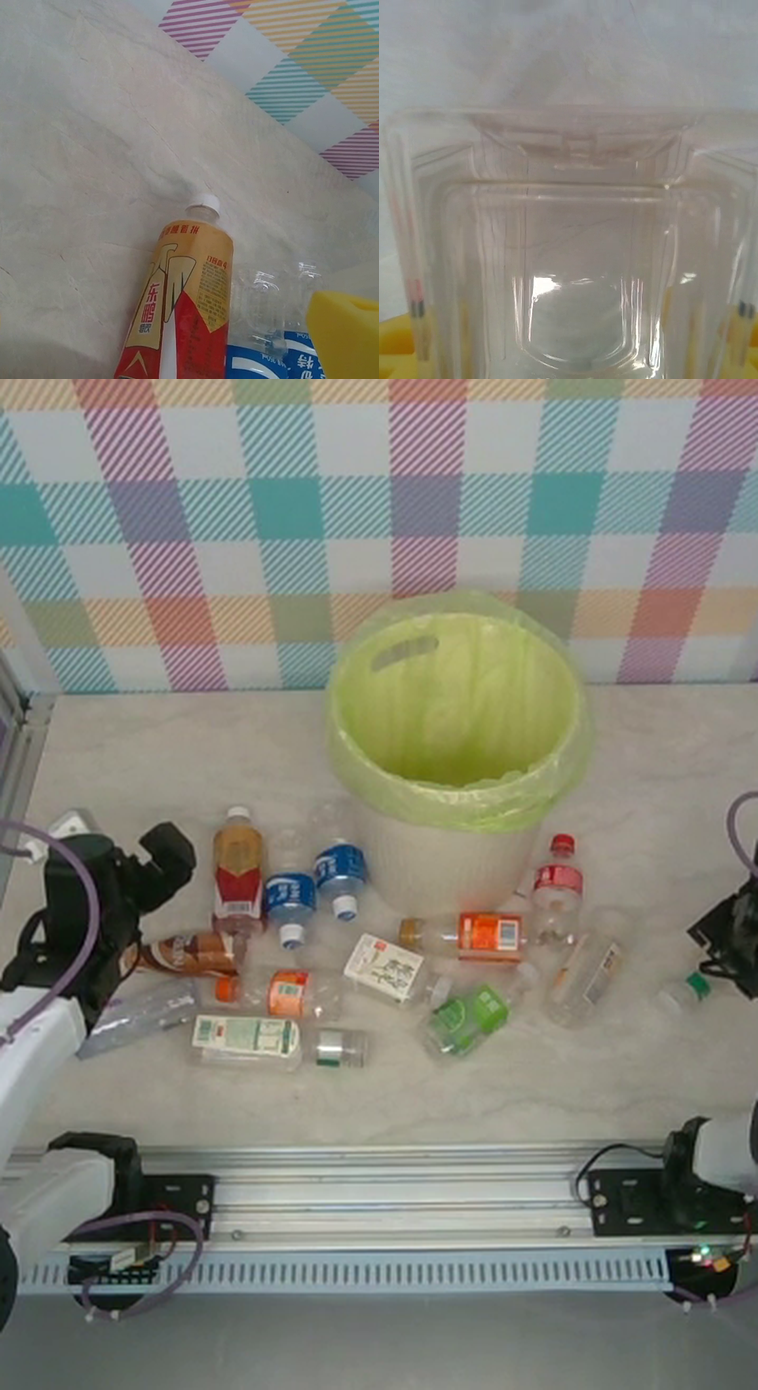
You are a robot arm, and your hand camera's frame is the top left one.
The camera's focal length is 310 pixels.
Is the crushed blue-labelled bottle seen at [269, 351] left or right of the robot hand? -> right
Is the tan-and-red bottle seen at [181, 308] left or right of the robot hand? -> right
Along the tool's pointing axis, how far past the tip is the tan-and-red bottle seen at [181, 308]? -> 85 millimetres
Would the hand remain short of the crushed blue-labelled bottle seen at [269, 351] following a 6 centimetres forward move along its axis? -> yep
